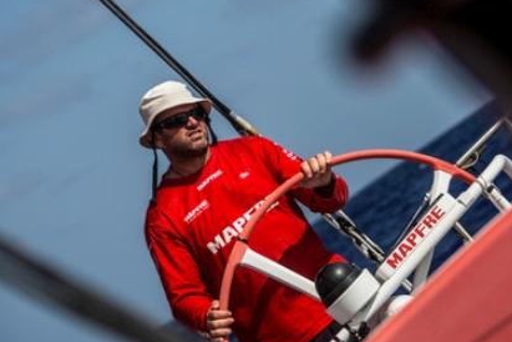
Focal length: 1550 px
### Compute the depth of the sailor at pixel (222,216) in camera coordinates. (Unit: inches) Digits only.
191.0

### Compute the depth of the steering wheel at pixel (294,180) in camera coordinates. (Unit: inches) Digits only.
183.6

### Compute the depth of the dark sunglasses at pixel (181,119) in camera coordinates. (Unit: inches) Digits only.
194.0

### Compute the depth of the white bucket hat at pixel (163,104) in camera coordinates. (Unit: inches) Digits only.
193.2

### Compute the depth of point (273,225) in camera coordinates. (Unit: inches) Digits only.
188.4

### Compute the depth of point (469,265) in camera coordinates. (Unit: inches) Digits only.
123.5

